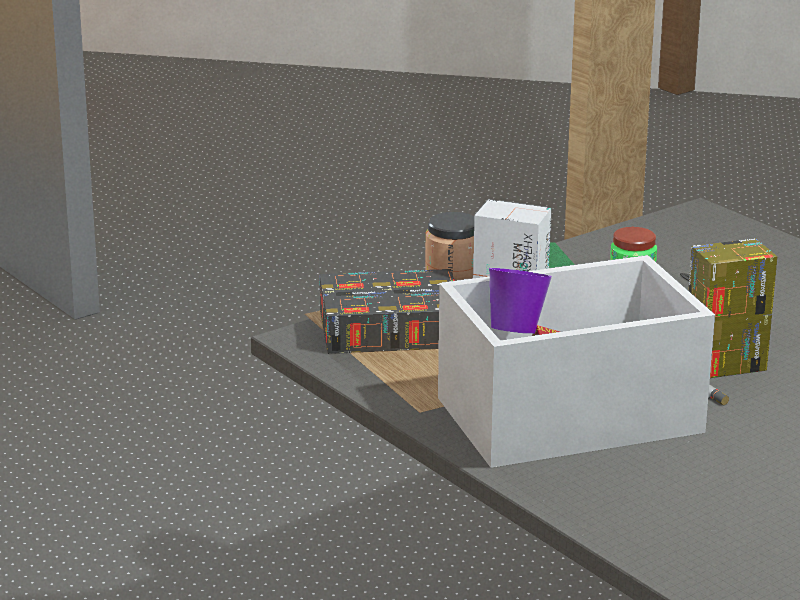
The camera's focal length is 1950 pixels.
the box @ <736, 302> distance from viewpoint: 2.7 meters
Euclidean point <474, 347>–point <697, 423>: 0.3 meters
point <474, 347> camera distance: 2.5 meters
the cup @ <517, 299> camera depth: 2.5 meters
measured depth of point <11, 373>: 4.3 meters
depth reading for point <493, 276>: 2.5 meters
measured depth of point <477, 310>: 2.6 meters
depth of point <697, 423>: 2.5 meters
